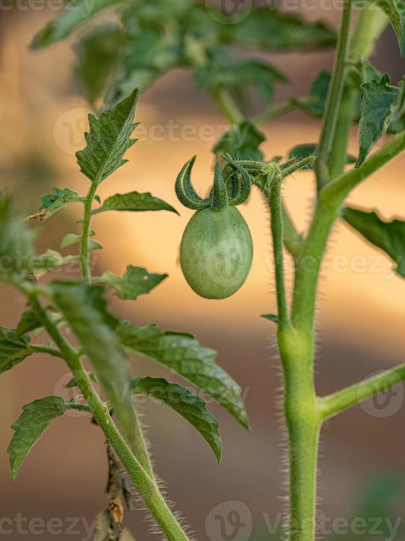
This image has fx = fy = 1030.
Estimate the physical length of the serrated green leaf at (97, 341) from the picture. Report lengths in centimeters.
4.5 cm

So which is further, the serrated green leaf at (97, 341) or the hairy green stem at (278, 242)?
the hairy green stem

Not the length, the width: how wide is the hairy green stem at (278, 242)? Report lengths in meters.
0.003 m

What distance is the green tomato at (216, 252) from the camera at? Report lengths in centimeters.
36.5 cm

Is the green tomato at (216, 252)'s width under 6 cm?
yes

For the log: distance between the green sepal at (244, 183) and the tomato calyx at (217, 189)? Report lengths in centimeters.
1.0 cm

